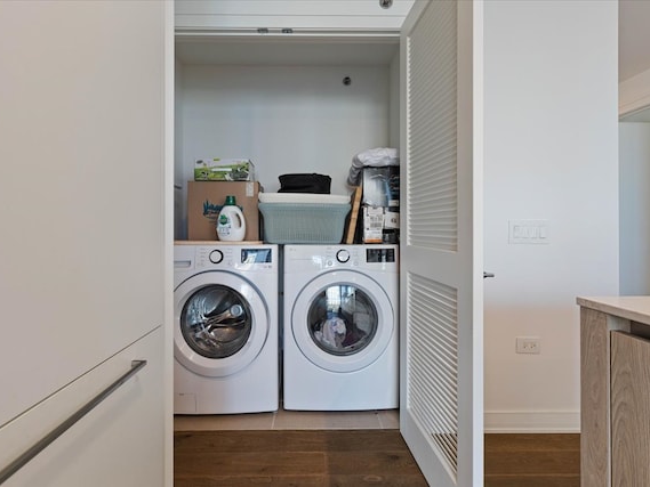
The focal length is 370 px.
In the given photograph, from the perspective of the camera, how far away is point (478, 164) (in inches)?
44.6

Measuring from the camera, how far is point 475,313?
1130 millimetres

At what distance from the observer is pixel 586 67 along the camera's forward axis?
72.8 inches

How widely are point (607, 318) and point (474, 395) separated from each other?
0.42 metres

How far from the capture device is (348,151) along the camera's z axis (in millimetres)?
2715

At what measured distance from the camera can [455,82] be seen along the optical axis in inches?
49.4

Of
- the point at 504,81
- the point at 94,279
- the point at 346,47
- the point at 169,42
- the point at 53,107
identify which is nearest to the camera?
the point at 53,107

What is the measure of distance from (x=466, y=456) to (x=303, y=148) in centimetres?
213

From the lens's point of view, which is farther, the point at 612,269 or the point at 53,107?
the point at 612,269

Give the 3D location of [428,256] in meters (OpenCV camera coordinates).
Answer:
(0.40, 0.05, 1.47)

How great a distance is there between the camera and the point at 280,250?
2089mm

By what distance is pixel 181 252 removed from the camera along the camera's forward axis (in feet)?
6.20

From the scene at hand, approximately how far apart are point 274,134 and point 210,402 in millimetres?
1803

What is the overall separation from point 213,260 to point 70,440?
1.29m

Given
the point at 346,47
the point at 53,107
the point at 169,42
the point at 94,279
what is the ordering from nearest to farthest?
the point at 53,107 < the point at 94,279 < the point at 169,42 < the point at 346,47

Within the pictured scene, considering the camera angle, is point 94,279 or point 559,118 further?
point 559,118

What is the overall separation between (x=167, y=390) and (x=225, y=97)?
2.14 meters

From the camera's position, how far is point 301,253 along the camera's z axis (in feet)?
6.45

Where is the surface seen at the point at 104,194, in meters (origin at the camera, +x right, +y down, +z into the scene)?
(-0.45, -0.10, 0.74)

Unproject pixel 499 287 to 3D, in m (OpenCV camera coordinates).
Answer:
(0.85, 0.22, 1.85)

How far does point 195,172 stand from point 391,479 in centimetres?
187

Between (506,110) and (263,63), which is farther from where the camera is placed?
(263,63)

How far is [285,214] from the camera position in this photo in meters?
2.04
